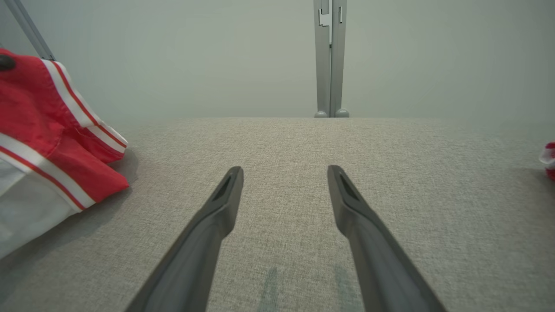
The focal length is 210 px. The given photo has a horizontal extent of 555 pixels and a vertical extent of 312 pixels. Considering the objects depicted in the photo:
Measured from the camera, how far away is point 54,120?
0.194 metres

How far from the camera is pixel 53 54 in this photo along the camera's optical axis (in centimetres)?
68.5

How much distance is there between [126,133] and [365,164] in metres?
0.381

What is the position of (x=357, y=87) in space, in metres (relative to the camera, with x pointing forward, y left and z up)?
(0.559, -0.210, 0.176)

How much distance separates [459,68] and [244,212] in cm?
59.1

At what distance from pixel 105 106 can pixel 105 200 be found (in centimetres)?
75.3

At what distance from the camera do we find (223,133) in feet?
1.055

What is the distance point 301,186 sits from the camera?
20.4 cm

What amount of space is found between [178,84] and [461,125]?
69.1 cm

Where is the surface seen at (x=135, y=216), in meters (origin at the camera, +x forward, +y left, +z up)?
(0.199, 0.134, -0.058)

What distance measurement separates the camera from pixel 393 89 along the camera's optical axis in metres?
0.541

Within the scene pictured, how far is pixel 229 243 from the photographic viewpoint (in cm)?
16.5

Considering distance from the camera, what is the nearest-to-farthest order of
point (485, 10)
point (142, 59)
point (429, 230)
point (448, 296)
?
point (448, 296)
point (429, 230)
point (485, 10)
point (142, 59)

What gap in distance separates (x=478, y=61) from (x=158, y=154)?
67.0cm

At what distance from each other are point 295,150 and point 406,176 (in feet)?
0.386

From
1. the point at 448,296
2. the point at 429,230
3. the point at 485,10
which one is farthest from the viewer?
the point at 485,10

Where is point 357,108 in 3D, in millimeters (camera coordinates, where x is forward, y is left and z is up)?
(592, -223, 127)

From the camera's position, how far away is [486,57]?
45.3 cm

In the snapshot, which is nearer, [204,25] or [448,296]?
[448,296]

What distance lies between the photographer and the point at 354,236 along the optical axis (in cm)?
7.7

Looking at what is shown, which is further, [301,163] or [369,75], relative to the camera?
[369,75]

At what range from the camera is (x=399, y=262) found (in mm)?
61

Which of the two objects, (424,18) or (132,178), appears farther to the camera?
(424,18)
